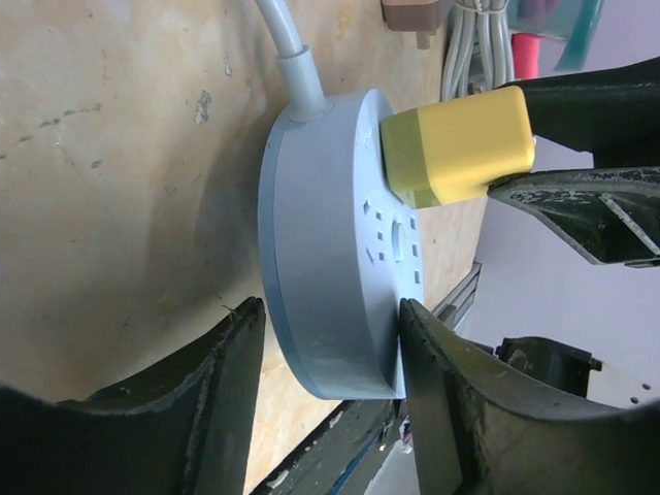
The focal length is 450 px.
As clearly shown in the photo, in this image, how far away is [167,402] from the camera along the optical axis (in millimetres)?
63

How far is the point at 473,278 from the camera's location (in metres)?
0.710

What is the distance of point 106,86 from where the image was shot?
0.316 feet

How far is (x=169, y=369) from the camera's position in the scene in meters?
0.085

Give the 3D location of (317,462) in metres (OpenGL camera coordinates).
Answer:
(-0.008, -0.129, -0.266)

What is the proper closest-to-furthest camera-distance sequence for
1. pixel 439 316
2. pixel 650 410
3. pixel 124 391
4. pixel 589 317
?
1. pixel 650 410
2. pixel 124 391
3. pixel 439 316
4. pixel 589 317

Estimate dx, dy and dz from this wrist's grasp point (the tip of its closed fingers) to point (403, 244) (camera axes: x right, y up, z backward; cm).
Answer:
(2.6, 2.0, -0.9)

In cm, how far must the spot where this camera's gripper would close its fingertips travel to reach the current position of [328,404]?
13.8

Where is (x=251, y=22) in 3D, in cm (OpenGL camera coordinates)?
(-2.3, 6.7, -13.1)

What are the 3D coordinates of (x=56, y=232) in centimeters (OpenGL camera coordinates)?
(-5.8, 0.3, -9.4)

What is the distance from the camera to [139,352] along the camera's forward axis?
12.3 centimetres

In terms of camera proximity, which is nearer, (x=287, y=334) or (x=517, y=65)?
(x=287, y=334)

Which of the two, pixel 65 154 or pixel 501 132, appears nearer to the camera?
pixel 65 154

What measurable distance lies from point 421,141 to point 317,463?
210 millimetres

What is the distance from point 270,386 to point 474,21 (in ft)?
0.801

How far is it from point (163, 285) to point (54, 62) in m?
0.061

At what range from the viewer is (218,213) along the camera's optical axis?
139 millimetres

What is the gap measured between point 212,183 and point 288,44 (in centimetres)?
4.5

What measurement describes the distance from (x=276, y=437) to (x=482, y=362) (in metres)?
0.153

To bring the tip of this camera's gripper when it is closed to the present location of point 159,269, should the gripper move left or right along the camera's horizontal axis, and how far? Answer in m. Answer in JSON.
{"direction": "left", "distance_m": 0.047}

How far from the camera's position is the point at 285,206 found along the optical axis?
11.6 centimetres

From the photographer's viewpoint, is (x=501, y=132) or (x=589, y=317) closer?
(x=501, y=132)

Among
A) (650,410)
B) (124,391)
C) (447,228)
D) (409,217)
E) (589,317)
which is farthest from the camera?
(589,317)

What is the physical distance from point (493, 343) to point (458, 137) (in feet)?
2.311

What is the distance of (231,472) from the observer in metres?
0.097

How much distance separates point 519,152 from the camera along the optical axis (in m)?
0.133

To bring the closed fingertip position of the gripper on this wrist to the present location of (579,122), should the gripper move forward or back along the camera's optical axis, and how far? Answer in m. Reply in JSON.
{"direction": "forward", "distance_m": 0.020}
